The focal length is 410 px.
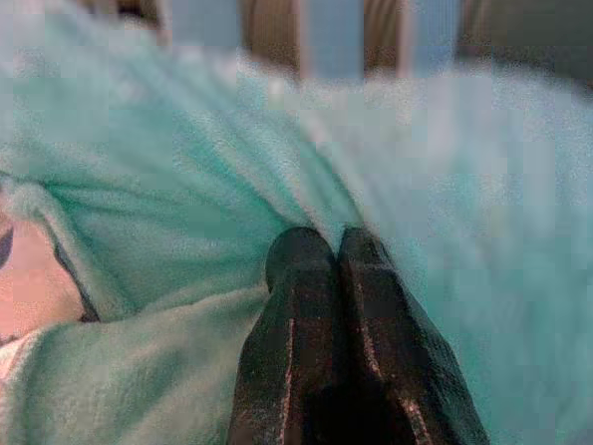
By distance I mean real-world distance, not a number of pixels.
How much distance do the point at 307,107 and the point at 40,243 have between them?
74 millimetres

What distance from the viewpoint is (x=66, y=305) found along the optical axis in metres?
0.092

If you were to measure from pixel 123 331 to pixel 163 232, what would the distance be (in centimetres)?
2.5

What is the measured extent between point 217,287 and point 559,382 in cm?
9.4

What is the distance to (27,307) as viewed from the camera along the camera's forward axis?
9.0 cm

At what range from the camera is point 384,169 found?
0.105m

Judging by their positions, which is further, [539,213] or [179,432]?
[539,213]

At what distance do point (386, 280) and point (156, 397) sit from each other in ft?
0.162

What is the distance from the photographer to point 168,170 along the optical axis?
0.098m

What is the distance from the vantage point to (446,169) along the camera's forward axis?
112mm

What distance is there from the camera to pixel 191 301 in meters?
0.101

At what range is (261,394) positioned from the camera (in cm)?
5.8

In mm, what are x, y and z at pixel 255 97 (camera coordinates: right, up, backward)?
(-11, 33, -105)

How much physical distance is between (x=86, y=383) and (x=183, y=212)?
4.2cm

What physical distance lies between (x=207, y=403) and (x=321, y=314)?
3.1 cm

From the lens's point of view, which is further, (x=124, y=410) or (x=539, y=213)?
(x=539, y=213)

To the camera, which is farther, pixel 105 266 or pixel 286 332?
pixel 105 266

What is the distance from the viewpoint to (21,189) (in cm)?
9.6

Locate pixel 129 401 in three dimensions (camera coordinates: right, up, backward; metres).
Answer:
(-0.031, -0.033, -0.076)

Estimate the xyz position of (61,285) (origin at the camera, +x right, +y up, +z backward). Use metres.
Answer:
(-0.054, -0.015, -0.093)

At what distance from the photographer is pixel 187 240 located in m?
0.102
